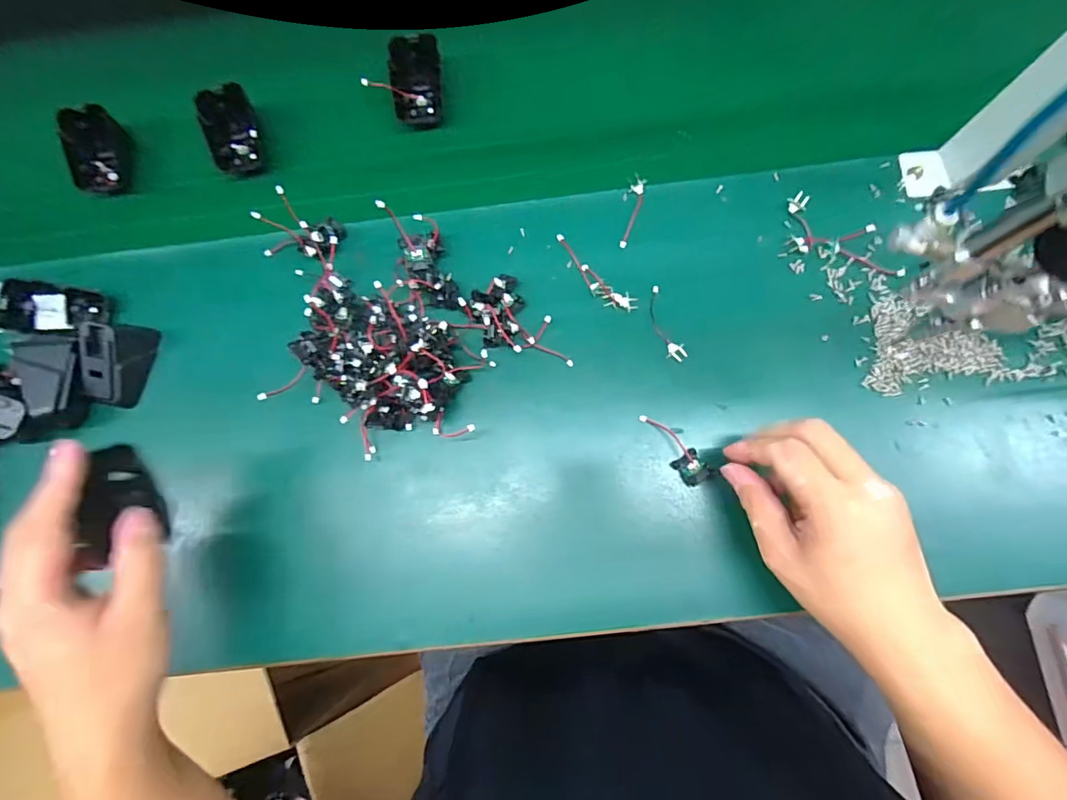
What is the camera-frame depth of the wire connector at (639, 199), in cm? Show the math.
Edges: (635, 177), (627, 245)
Physical span across the line of sight ≈ 5.7 cm
Span in the image = √((635 − 627)² + (245 − 177)²) = 68 px
Focal length ≈ 520 px
Depth = focal length × physical span / span in the image = 520 × 5.7 / 68 = 43.6 cm
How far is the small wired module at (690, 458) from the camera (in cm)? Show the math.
Edges: (638, 420), (724, 456)
Physical span across the line of sight ≈ 7.1 cm
Span in the image = √((724 − 638)² + (456 − 420)²) = 93 px
Depth = focal length × physical span / span in the image = 520 × 7.1 / 93 = 39.7 cm
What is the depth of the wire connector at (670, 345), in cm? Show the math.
Edges: (651, 287), (683, 361)
Physical span across the line of sight ≈ 6.4 cm
Span in the image = √((683 − 651)² + (361 − 287)²) = 81 px
Depth = focal length × physical span / span in the image = 520 × 6.4 / 81 = 41.1 cm
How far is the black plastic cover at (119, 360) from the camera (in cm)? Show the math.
Edges: (120, 323), (120, 408)
Physical span across the line of sight ≈ 6.9 cm
Span in the image = 408 − 323 = 85 px
Depth = focal length × physical span / span in the image = 520 × 6.9 / 85 = 42.2 cm
